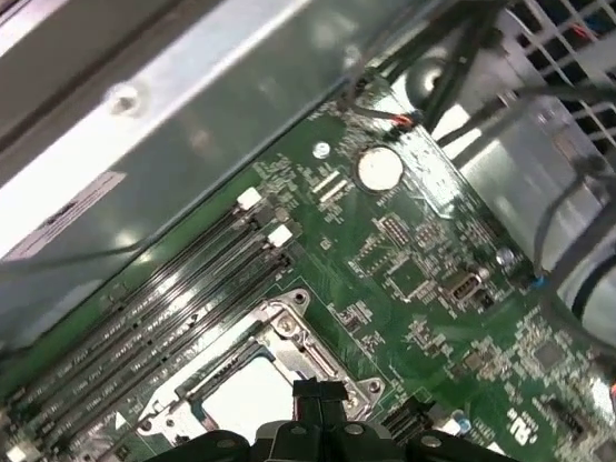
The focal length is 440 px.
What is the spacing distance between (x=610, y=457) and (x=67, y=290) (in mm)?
267

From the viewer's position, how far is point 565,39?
0.191 m

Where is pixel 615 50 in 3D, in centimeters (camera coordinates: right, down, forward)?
(12.1, -7.1, 17.6)

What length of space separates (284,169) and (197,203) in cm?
4.3

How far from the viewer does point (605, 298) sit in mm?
234

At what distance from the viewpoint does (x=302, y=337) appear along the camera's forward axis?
205mm

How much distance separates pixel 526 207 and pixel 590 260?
44mm

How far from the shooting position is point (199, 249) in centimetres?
20.4

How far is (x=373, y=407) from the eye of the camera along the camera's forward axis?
0.212 meters

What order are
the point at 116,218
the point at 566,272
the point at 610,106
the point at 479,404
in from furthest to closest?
the point at 479,404
the point at 610,106
the point at 566,272
the point at 116,218

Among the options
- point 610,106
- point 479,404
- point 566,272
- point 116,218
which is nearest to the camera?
point 116,218

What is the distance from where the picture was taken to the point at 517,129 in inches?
8.97

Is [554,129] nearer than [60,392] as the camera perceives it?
No

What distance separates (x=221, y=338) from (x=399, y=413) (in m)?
0.092

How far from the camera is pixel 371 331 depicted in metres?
0.212

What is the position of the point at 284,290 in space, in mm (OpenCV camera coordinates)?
(-11, 28, 209)

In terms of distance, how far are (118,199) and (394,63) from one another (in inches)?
6.39

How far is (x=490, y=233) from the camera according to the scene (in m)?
0.214

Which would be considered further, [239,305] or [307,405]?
[239,305]

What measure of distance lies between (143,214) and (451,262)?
143mm

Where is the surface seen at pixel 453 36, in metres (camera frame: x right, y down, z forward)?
(0.074, -0.099, 0.224)

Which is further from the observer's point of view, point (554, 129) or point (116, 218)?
point (554, 129)

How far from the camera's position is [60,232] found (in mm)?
103
